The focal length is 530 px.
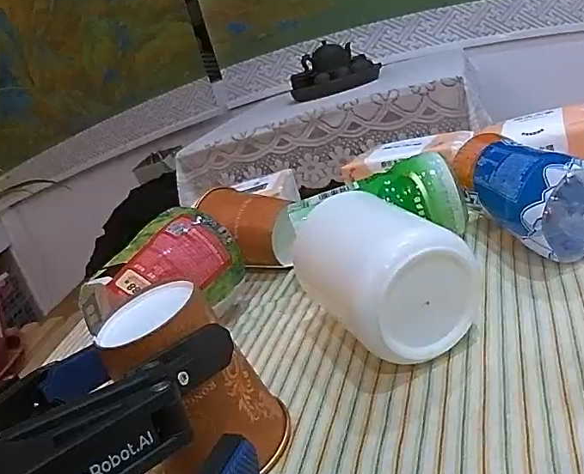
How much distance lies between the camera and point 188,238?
0.35m

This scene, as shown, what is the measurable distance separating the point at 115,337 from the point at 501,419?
17.0cm

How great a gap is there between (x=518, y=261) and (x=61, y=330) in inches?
20.02

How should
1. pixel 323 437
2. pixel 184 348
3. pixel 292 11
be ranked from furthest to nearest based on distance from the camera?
pixel 292 11 > pixel 323 437 > pixel 184 348

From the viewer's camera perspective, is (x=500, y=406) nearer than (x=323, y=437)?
Yes

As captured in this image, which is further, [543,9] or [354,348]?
[543,9]

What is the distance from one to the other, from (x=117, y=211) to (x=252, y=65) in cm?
69.8

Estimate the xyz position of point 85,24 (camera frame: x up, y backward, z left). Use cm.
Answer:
(87.6, -195.9, 89.0)

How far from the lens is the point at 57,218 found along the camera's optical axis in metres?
2.41

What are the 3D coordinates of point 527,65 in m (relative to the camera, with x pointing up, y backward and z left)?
(0.598, -1.589, -0.753)

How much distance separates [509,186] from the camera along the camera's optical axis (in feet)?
1.00

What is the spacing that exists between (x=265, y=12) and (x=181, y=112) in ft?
1.64

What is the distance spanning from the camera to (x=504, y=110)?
167.7 cm

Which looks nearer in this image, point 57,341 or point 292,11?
point 57,341

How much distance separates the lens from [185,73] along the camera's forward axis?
1934 mm

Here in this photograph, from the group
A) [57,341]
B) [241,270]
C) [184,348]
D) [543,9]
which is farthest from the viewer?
[543,9]

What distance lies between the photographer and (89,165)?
7.273 feet

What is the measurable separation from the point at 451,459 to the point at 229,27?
1.88 metres

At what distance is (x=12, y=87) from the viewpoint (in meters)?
2.18

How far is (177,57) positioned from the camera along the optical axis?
1.92 m

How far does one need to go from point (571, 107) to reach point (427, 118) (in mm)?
674

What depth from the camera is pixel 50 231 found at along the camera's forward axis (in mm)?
2463

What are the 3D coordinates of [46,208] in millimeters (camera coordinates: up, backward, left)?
(167, -2409, 1214)
